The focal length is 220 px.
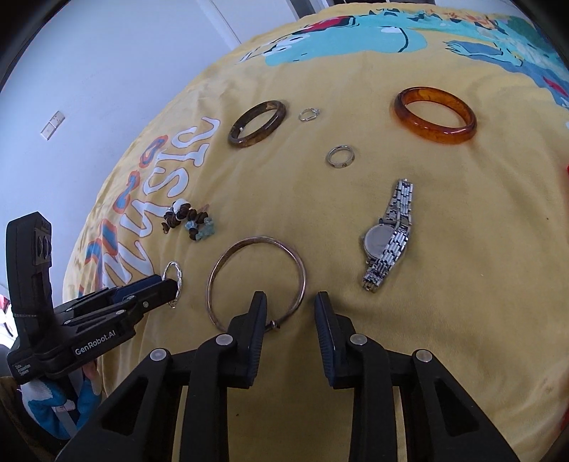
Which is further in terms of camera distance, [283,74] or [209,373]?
[283,74]

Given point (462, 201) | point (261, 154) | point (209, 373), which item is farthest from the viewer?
point (261, 154)

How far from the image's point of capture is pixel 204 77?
19.85 inches

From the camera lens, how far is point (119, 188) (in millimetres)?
356

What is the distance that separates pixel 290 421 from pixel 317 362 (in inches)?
1.47

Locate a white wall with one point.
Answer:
(106, 71)

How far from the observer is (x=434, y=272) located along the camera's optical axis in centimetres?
9.3

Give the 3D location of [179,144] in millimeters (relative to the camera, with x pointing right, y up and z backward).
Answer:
(-165, 149, -277)

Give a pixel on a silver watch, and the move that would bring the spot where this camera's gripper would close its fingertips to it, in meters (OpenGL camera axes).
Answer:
(389, 233), offset (0.053, 0.042, 0.018)

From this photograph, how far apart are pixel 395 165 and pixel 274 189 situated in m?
0.089

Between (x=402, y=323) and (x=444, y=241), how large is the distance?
4.9cm

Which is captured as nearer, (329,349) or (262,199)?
(329,349)

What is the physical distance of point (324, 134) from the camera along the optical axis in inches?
6.56

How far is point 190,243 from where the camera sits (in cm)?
17.1

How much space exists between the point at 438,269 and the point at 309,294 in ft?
0.232

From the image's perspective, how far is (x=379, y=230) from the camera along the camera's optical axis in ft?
0.377

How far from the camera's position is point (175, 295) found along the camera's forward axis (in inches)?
6.07

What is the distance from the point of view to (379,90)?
16.2cm

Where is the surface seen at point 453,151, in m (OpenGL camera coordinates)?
(0.116, 0.065, -0.113)

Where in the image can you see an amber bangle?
[435, 116]

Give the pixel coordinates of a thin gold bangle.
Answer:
[256,245]
